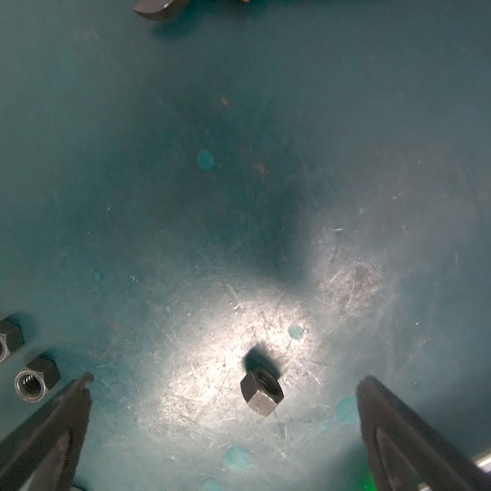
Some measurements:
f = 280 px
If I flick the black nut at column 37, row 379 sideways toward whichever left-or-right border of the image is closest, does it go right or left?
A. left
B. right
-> A. left
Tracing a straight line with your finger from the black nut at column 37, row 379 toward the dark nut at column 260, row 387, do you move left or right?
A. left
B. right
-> B. right
